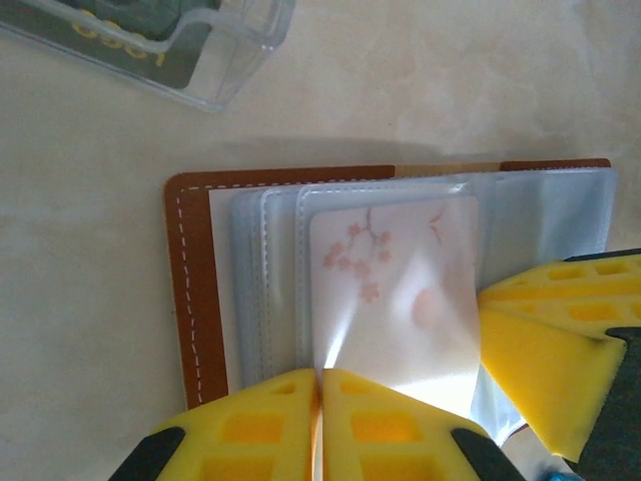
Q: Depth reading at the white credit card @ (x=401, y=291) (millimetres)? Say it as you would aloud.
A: ninety-nine millimetres
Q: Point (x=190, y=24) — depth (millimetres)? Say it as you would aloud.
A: sixty-three millimetres
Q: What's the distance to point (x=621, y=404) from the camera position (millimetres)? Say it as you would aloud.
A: eighty-four millimetres
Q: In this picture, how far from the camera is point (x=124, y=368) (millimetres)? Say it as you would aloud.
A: eighty-six millimetres
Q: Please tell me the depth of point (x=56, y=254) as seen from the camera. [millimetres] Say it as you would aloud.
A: seventy-seven millimetres
